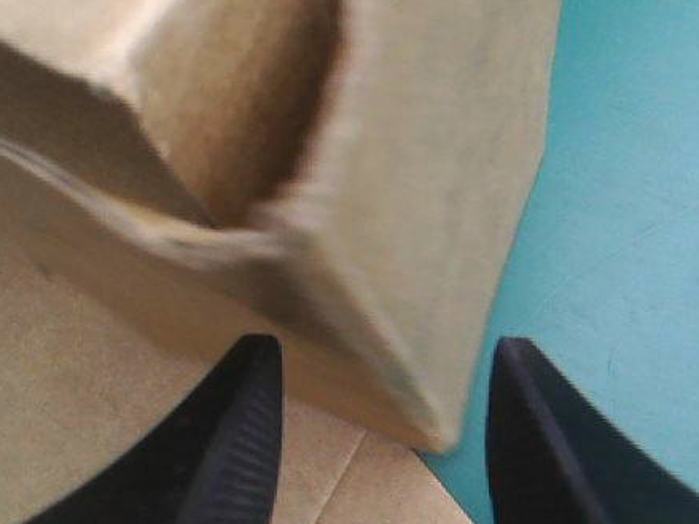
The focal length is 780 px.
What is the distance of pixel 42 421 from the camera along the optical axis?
0.264m

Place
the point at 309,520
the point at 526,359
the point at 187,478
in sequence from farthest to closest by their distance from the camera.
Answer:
the point at 309,520
the point at 526,359
the point at 187,478

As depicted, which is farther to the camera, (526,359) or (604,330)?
(604,330)

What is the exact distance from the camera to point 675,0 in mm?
267

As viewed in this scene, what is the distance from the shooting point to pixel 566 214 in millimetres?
253

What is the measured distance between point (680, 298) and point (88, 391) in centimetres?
18.9

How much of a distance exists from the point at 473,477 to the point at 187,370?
0.096 meters

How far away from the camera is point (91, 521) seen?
0.244 feet

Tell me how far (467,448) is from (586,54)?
13.9 centimetres

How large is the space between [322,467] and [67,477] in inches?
3.39

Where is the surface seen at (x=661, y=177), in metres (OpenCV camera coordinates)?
(0.101, -0.027, 0.250)

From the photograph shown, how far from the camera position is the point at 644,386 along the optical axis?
0.233 metres

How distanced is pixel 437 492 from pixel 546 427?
0.141 m

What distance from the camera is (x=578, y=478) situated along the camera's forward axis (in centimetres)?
8.3

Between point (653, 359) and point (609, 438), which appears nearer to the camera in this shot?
point (609, 438)

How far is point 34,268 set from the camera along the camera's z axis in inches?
11.06

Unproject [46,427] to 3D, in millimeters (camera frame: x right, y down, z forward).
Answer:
(-97, 52, 264)

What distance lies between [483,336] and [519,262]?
0.096 ft

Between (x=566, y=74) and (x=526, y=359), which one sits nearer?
(x=526, y=359)

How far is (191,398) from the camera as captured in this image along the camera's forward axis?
0.099m

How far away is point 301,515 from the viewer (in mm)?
230

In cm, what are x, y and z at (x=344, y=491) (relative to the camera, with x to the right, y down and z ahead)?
(-0.1, 6.4, 22.8)

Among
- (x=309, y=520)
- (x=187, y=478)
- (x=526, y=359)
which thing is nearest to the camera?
(x=187, y=478)
